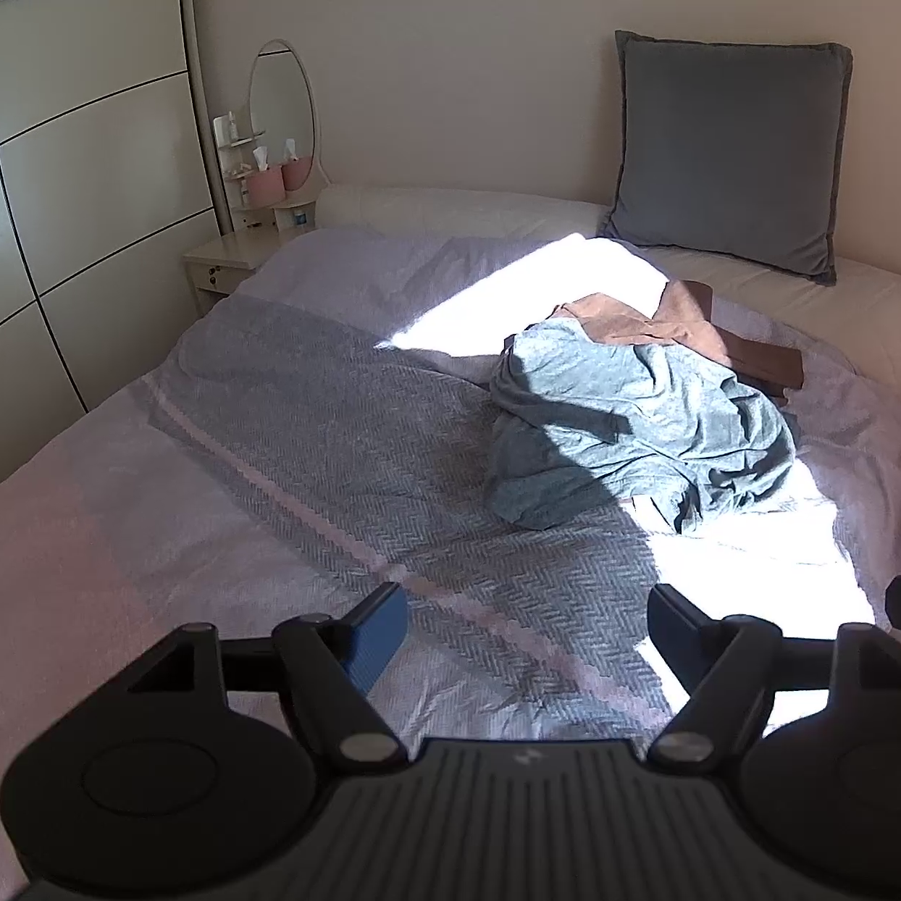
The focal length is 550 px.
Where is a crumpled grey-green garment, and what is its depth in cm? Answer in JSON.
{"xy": [633, 427], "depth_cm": 55.7}
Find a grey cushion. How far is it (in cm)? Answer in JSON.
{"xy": [726, 153], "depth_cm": 69.5}
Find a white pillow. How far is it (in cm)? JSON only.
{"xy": [466, 211], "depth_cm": 99.3}
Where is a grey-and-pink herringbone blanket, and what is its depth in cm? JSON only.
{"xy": [307, 449], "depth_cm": 74.9}
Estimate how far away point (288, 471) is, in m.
0.734
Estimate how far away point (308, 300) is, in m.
0.868
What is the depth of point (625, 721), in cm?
43.3
